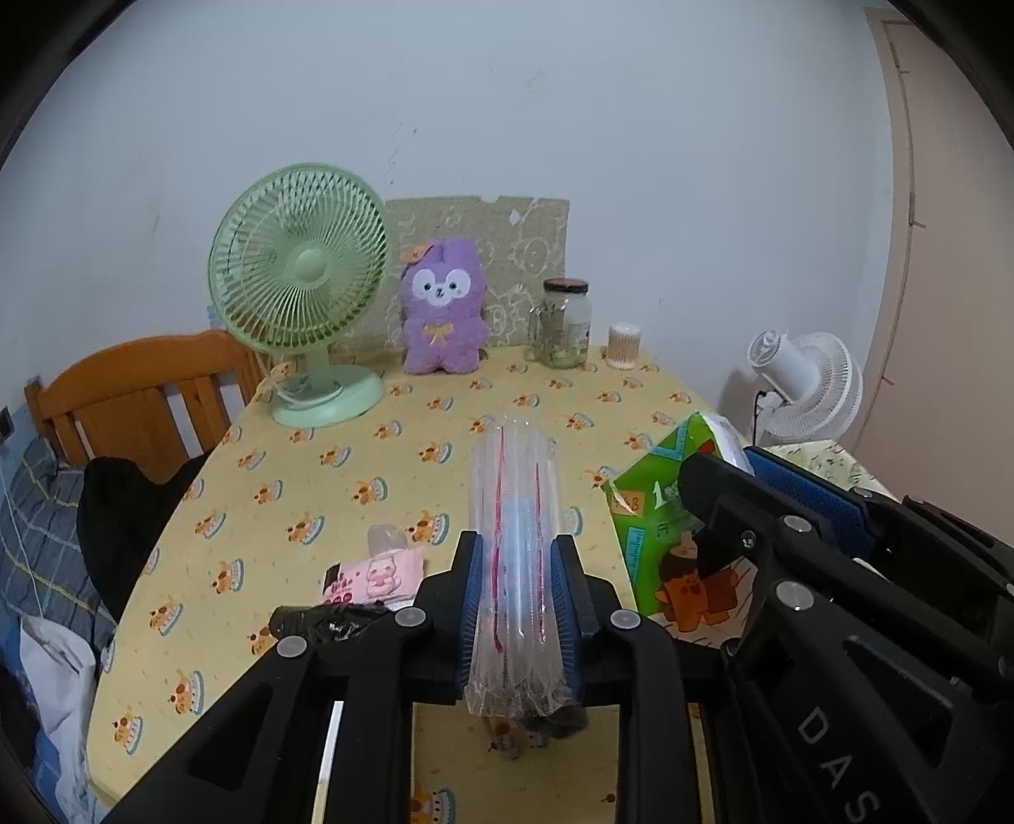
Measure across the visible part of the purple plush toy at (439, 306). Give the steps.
True size ~ 12.1 cm
Opposite edges: (403, 308), (481, 304)
Apparent size = sqrt((481 - 403)**2 + (308 - 304)**2) = 78 px
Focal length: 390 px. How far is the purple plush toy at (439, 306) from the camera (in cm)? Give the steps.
Distance from the camera = focal length * true size / apparent size = 390 * 12.1 / 78 = 60.5 cm
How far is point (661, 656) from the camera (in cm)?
6.0
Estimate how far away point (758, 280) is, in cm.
70.3
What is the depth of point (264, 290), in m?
0.316
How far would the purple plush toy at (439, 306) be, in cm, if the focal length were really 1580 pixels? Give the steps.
Distance from the camera = focal length * true size / apparent size = 1580 * 12.1 / 78 = 245.1 cm
